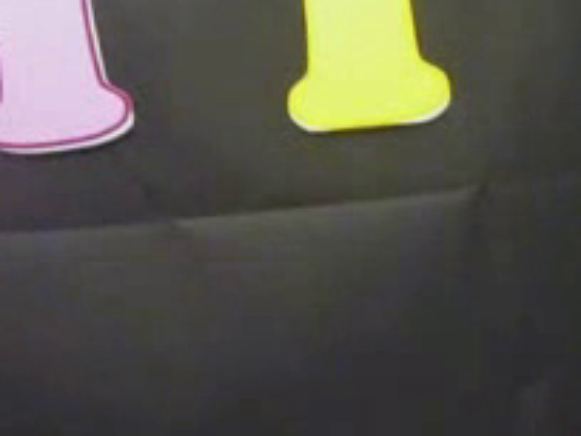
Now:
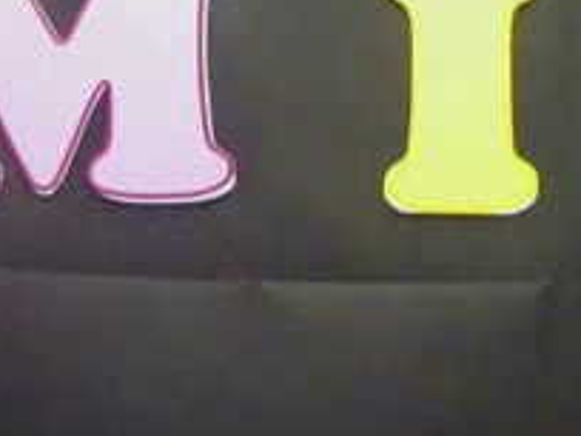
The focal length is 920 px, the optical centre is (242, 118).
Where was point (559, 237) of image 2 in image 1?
[479, 140]
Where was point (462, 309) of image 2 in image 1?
[389, 225]
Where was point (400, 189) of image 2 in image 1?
[306, 108]
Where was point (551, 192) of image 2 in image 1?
[463, 94]
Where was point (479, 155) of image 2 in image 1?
[384, 64]
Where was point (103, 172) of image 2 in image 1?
out of view
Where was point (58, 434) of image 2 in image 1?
out of view
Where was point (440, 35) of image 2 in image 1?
out of view
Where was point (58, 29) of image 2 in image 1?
out of view
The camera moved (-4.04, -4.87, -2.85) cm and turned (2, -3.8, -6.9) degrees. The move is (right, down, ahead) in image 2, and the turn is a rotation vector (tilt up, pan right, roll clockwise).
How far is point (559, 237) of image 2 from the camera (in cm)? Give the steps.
In image 1: (479, 140)
Lens distortion: too large to triangulate
Depth by eye ≈ 91.3 cm
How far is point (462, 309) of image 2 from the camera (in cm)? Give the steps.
In image 1: (389, 225)
Lens distortion: too large to triangulate
Depth by eye ≈ 91.2 cm
